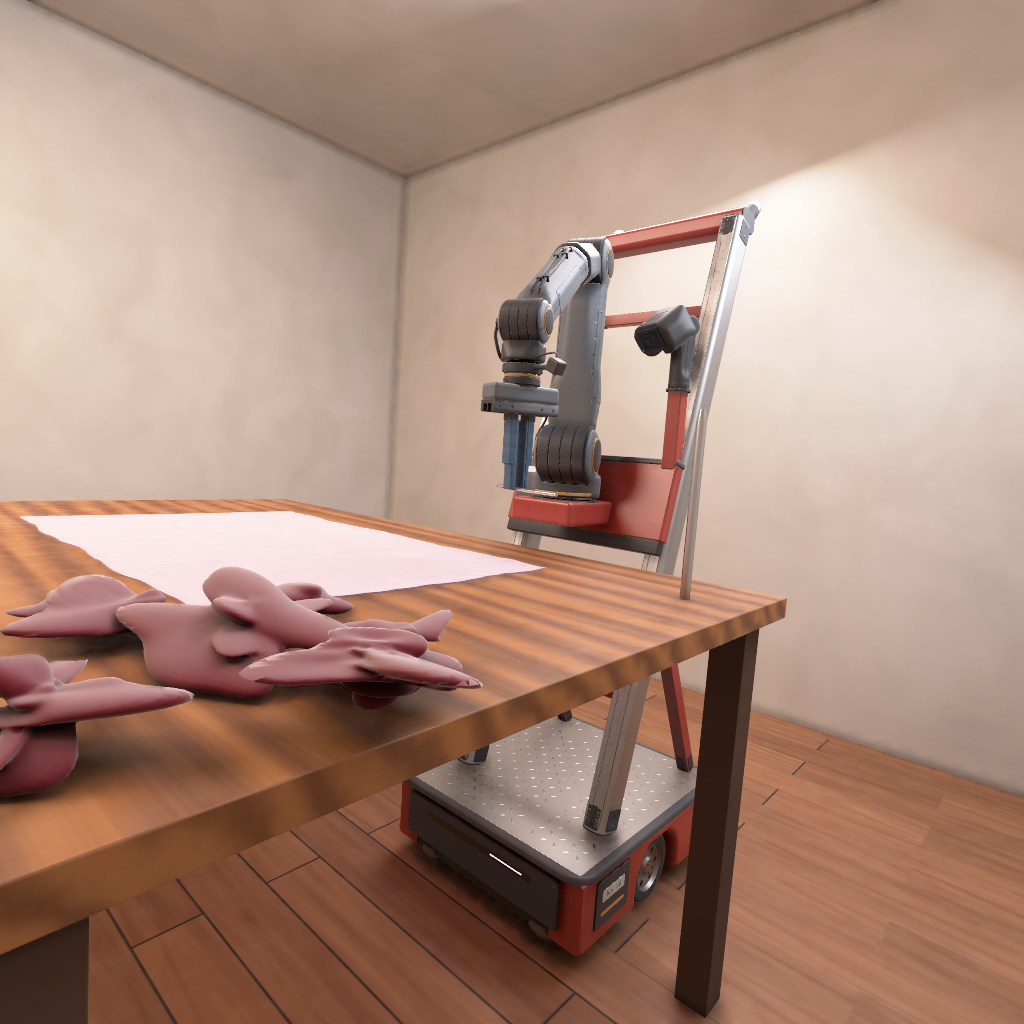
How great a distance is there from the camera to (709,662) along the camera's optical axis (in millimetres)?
1071

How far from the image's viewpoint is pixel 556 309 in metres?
1.094

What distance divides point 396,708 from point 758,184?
8.698 ft

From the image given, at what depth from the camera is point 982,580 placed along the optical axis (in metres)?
2.019

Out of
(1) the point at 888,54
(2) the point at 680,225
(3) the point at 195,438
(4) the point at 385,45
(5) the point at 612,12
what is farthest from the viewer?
(3) the point at 195,438

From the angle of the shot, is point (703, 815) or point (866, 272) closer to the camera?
point (703, 815)

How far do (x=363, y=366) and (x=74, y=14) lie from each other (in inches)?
75.34

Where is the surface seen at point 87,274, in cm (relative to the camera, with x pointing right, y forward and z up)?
(-184.6, 273.2, 103.3)

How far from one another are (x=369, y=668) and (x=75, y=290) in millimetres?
3074

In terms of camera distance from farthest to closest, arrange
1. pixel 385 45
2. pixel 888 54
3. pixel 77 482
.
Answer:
pixel 77 482 > pixel 385 45 > pixel 888 54

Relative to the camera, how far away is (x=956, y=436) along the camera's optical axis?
2.056 meters

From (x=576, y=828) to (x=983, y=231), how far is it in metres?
2.179

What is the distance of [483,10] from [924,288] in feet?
6.202

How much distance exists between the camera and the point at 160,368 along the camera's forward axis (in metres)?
2.988

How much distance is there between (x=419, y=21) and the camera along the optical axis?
8.026ft

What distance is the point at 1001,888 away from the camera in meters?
1.503

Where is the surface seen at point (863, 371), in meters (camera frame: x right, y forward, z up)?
(1.249, 2.232, 0.499)

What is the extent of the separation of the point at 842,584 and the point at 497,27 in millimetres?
2501

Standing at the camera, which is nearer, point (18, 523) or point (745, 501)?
point (18, 523)

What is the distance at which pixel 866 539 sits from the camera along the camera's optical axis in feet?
7.340

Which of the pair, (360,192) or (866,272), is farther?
(360,192)

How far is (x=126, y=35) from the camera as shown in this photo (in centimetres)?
266.2

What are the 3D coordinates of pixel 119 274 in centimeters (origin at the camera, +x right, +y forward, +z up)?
(-176.3, 282.1, 106.7)
